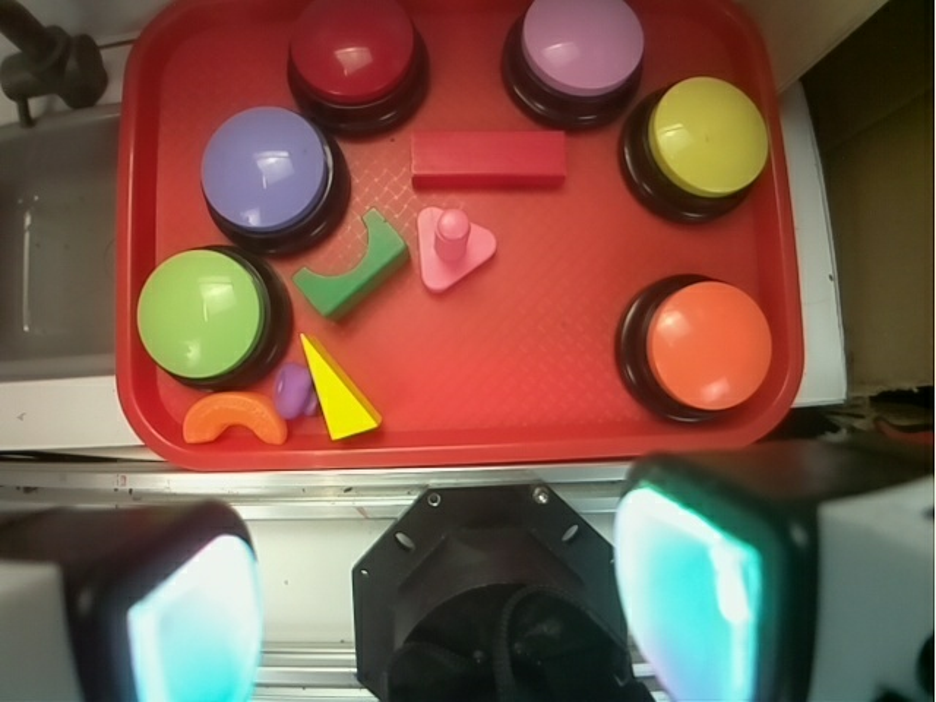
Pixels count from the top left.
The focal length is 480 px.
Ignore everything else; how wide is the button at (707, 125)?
7.2 centimeters
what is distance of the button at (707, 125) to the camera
26.9 centimeters
